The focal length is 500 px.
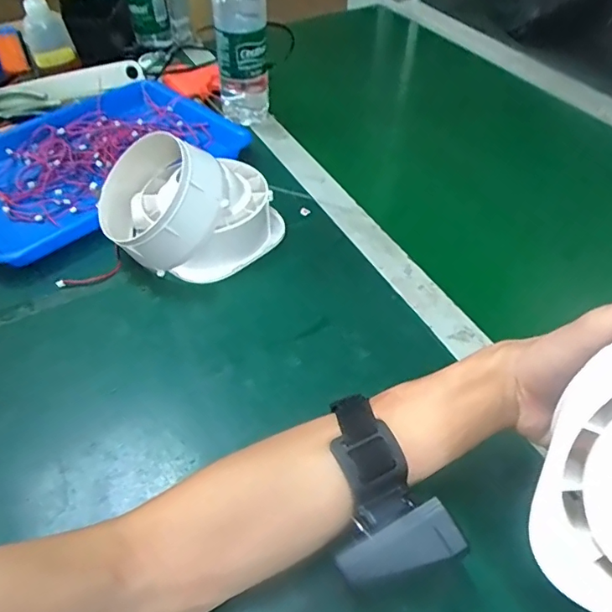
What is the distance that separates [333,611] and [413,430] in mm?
118

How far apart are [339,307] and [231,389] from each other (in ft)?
0.421

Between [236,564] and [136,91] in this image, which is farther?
[136,91]

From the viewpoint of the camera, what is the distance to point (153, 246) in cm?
45.5

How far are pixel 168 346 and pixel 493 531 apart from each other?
0.293 metres

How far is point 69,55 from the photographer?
0.760 m

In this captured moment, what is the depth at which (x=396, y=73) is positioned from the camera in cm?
114.2

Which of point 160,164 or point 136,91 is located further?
point 136,91

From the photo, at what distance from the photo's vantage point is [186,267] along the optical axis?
0.483 m

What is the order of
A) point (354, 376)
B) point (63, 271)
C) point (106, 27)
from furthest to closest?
point (106, 27) → point (63, 271) → point (354, 376)

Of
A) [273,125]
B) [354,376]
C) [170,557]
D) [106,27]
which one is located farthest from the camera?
[106,27]

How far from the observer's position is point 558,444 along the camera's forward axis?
215mm

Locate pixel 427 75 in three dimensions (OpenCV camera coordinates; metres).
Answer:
(0.244, -0.466, 1.059)

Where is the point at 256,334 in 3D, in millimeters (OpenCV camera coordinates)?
(-45, 26, 448)

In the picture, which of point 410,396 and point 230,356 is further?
point 230,356

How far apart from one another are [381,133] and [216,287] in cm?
82.3

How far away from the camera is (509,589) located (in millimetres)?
303

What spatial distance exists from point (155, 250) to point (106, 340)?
94mm

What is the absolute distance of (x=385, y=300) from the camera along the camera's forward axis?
0.468 metres

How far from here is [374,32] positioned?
3.626 feet

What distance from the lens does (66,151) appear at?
62.8 cm

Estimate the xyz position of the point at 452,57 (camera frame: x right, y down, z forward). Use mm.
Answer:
(275, -467, 990)

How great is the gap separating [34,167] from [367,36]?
784 millimetres
